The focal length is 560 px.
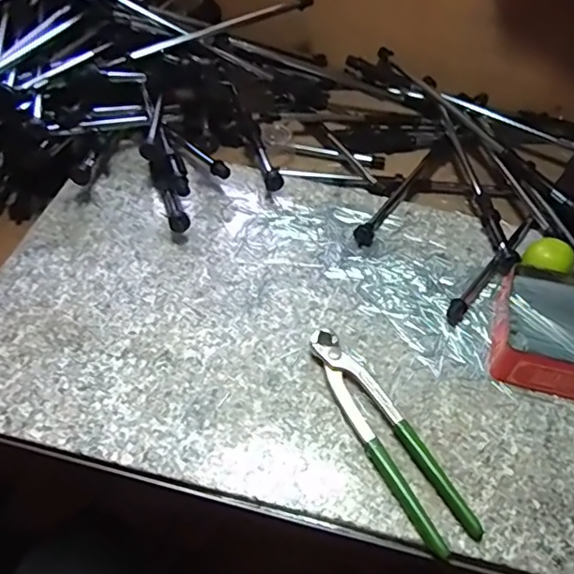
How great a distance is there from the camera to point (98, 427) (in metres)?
0.447

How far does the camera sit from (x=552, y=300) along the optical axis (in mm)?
494

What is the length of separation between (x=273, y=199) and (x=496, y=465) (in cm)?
35.3

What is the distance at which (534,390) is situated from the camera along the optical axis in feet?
1.529

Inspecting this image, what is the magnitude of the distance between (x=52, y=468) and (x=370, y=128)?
2.939ft

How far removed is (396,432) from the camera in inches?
17.28

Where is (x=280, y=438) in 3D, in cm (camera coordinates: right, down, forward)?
(-0.5, 12.1, 44.1)

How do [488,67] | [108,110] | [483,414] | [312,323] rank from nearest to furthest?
[483,414] < [312,323] < [108,110] < [488,67]

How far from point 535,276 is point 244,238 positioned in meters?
0.286

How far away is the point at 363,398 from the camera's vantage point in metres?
0.460

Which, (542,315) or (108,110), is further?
(108,110)

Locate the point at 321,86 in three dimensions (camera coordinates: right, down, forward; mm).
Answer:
(49, -280, 794)

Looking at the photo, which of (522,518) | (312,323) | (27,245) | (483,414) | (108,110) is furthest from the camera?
(108,110)

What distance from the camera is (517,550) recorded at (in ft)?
1.270

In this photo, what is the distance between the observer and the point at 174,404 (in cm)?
45.9

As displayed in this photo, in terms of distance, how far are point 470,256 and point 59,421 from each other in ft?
1.352

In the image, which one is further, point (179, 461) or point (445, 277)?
point (445, 277)

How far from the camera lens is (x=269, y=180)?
1.960 feet

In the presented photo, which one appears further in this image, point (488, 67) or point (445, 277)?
point (488, 67)

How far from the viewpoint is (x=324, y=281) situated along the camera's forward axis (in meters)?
0.543

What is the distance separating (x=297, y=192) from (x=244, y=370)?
23.4cm

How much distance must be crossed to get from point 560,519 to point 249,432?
0.248 meters

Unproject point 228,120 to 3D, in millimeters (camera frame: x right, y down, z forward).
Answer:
(-75, -216, 742)
